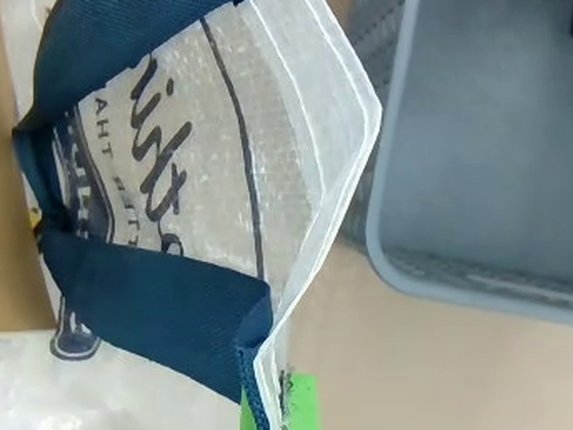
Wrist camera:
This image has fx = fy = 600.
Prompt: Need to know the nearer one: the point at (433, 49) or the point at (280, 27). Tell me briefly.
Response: The point at (280, 27) is nearer.

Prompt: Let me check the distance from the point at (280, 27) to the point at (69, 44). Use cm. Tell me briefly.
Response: roughly 9.4 centimetres

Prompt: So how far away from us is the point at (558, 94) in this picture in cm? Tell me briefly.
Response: Somewhere near 37.6 centimetres.

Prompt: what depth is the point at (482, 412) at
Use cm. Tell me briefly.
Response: Around 37.5 centimetres.

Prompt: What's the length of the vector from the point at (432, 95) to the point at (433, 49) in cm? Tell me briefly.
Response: approx 3.0 centimetres

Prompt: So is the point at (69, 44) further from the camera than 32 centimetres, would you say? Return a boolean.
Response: False

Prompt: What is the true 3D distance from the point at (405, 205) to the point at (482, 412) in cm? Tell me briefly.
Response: roughly 15.0 centimetres

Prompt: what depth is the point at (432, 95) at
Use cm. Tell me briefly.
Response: Approximately 35.9 centimetres.

